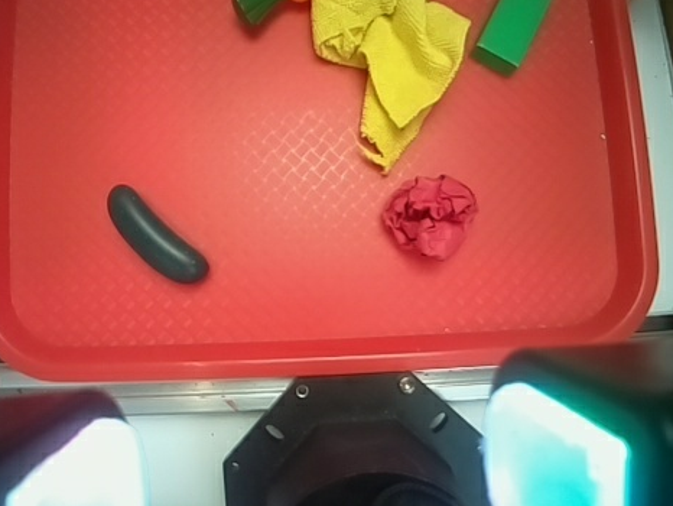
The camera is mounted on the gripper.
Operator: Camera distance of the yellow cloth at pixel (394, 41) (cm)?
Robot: around 27.6 centimeters
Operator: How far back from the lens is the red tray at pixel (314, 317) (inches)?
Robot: around 11.1 inches
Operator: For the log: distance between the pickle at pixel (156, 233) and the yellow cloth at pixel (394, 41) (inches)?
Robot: around 6.9 inches
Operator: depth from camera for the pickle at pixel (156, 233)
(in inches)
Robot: around 10.2 inches
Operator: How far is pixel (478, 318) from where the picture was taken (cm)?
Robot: around 28.7 centimeters
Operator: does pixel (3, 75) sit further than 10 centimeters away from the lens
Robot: yes
